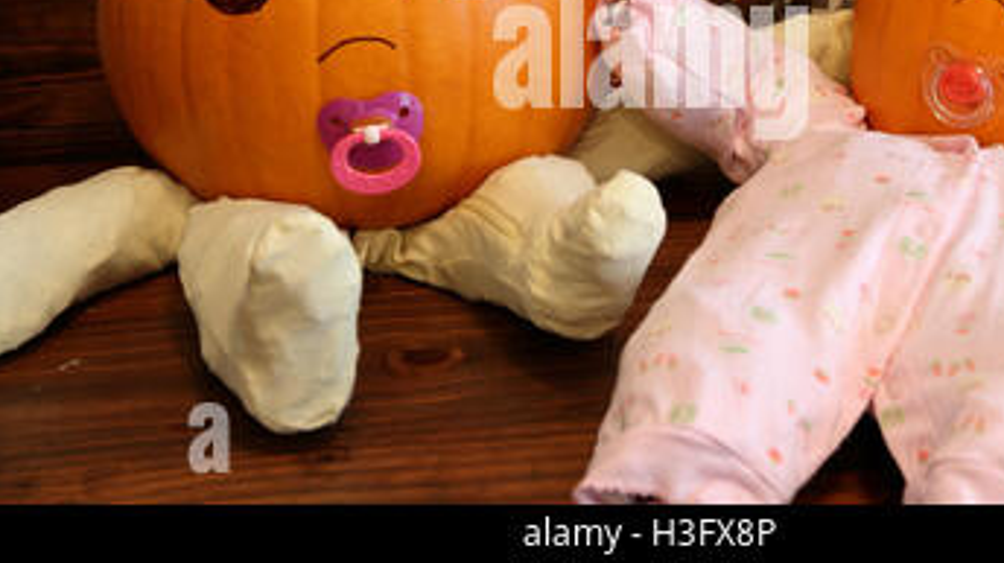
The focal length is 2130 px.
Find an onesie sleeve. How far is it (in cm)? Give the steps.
Position in the image: (713, 74)
Opposite edges: (596, 16), (862, 126)
Size in pixels = sqrt((862 - 596)^2 + (126 - 16)^2) = 288 px
Physical size: about 16.6 cm
Depth = focal length * physical size / size in pixels = 2130 * 16.6 / 288 = 122.8 cm
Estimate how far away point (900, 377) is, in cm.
104.1
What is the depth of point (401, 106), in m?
1.129
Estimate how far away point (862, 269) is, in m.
1.067
